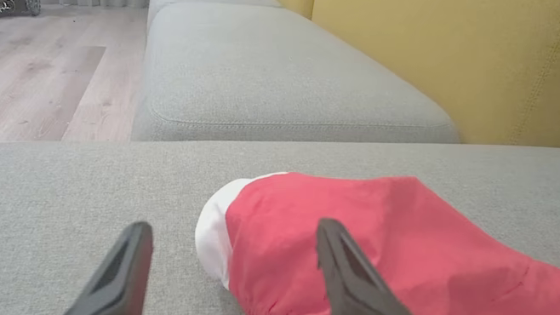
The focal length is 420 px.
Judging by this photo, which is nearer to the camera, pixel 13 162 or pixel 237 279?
pixel 237 279

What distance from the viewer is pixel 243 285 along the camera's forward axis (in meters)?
0.228

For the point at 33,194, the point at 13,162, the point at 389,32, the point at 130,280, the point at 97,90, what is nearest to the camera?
the point at 130,280

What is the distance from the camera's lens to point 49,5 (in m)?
3.281

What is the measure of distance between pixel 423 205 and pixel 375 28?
0.980m

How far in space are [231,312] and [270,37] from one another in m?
0.893

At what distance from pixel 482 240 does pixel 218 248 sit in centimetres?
17.9

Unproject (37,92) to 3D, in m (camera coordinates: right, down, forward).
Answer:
(-0.966, -0.264, 1.576)

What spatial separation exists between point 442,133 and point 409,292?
60.4cm

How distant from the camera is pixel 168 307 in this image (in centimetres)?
24.8

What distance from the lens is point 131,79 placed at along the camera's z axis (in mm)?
1859

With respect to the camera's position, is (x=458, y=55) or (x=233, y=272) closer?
(x=233, y=272)

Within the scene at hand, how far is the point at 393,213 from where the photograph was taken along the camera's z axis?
0.241 meters

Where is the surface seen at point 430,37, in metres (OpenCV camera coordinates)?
(0.313, -0.252, 0.938)

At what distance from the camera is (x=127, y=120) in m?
1.450

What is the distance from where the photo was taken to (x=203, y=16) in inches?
49.95

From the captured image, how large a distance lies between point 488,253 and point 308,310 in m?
0.132

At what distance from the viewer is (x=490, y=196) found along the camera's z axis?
42.1 cm

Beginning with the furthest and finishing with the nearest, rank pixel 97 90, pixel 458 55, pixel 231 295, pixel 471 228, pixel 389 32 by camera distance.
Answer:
pixel 97 90
pixel 389 32
pixel 458 55
pixel 471 228
pixel 231 295

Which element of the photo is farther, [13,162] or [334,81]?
[334,81]

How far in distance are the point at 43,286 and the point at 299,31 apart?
1.054m

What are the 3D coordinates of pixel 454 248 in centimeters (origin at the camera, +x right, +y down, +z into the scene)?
(10.4, 5.5, 25.7)

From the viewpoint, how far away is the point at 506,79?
74.0 cm
